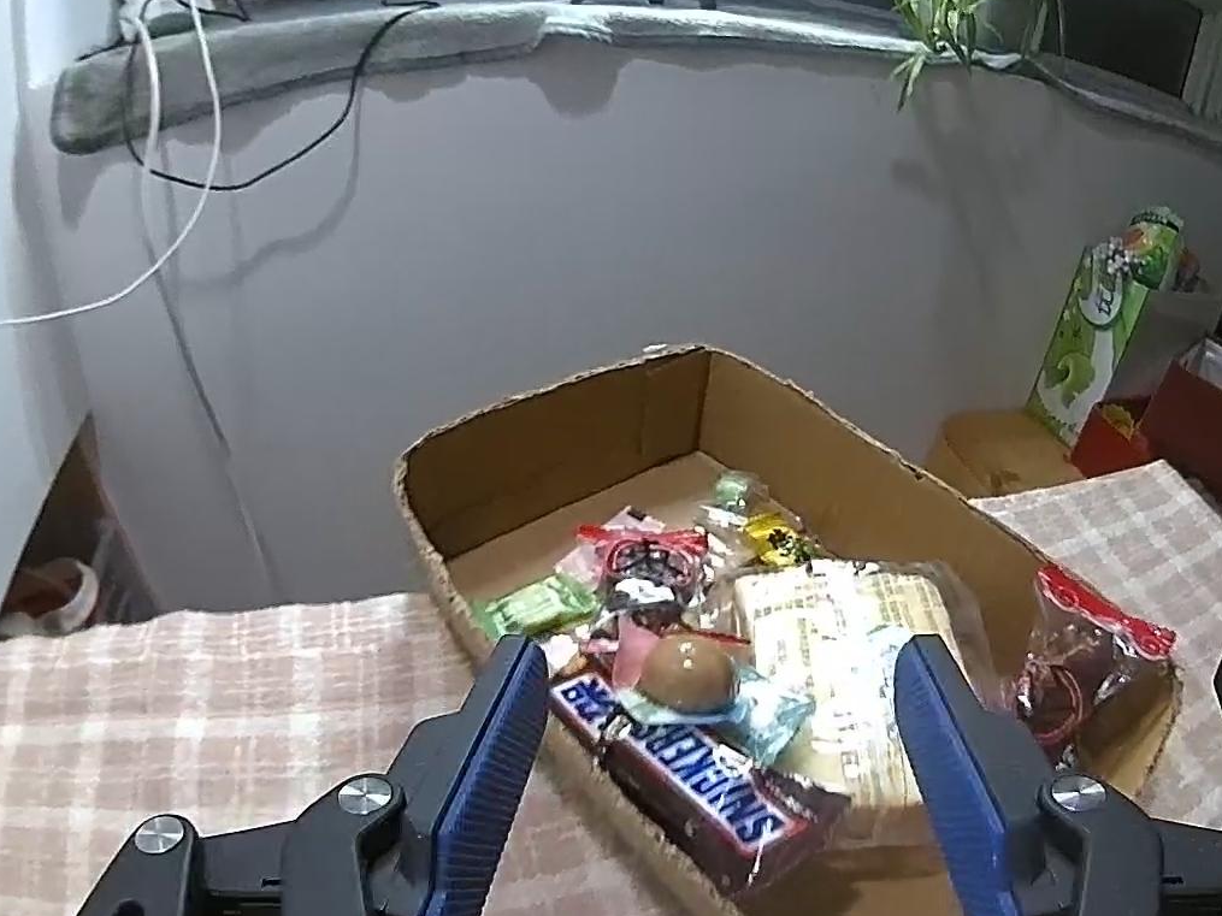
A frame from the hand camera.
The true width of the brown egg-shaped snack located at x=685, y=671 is 3 cm.
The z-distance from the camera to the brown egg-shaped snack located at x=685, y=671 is 20 cm.
